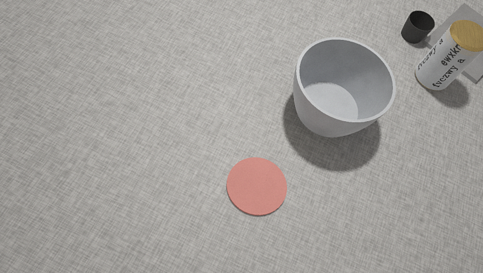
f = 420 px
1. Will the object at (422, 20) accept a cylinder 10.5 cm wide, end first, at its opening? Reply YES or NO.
NO
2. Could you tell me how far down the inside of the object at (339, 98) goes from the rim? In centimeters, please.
8.9 cm
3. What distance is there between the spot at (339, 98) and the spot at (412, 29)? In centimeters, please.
21.3 cm
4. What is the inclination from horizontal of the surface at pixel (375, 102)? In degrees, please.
76 degrees
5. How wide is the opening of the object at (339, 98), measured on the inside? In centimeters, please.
14.7 cm
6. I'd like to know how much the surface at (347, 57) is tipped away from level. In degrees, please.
79 degrees
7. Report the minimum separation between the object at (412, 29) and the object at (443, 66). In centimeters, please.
4.2 cm
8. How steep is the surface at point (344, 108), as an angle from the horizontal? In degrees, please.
0 degrees
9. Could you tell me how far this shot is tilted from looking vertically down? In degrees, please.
28 degrees
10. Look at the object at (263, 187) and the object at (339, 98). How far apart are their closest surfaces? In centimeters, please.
8.5 cm
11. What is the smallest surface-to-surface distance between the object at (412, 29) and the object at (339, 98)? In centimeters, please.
16.6 cm
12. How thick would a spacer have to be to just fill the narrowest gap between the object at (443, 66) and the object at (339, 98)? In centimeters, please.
11.6 cm
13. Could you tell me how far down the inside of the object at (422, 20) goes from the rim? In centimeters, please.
3.7 cm
